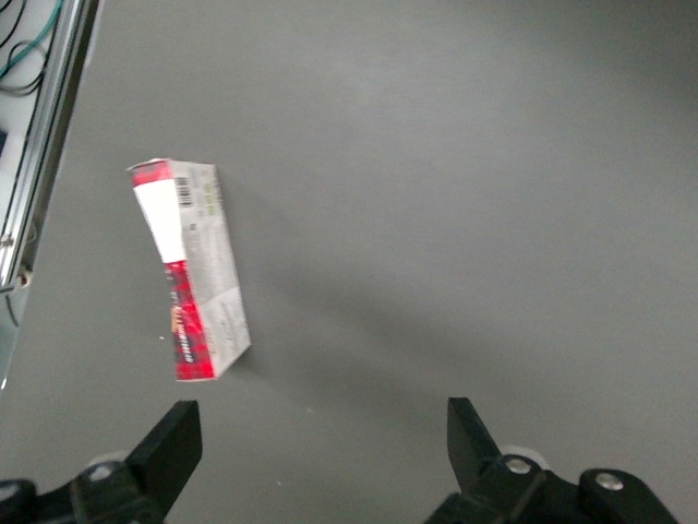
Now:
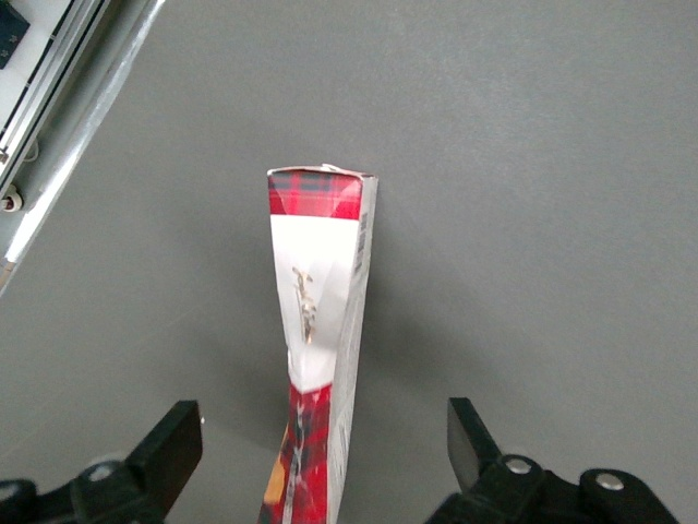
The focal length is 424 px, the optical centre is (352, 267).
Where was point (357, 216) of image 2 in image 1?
[171, 177]
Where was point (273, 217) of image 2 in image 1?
[135, 189]
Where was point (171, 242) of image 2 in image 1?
[114, 234]
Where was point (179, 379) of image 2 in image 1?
[140, 316]
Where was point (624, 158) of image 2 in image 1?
[334, 117]
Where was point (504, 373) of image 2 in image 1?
[315, 255]
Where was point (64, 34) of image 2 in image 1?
[35, 133]
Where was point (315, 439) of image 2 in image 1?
[183, 287]
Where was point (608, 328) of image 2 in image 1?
[360, 212]
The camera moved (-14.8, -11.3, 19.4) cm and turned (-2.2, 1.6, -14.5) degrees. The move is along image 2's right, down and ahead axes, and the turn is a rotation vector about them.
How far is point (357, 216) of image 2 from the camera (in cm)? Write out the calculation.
Match in image 1: (171, 177)
Lens distortion: small
Without the rotation = (171, 177) rotated by (2.2, -1.6, 14.5) degrees = (186, 114)
Parallax in x = 186 − 357 = -171 px
Pixels from centre = 186 − 352 = -166 px
Depth = (focal length × move right − pixels from centre × move ahead) / parallax = (424 × (-14.8) − (-166) × 19.4) / (-171) = (-6275.2 − (-3220.4)) / (-171) = -3054.8 / (-171) = 17.9 cm
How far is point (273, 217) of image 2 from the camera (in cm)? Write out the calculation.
Match in image 1: (135, 189)
Lens distortion: small
Without the rotation = (135, 189) rotated by (2.2, -1.6, 14.5) degrees = (147, 116)
Parallax in x = 147 − 273 = -126 px
Pixels from centre = 147 − 352 = -205 px
Depth = (focal length × move right − pixels from centre × move ahead) / parallax = (424 × (-14.8) − (-205) × 19.4) / (-126) = (-6275.2 − (-3977)) / (-126) = -2298.2 / (-126) = 18.2 cm
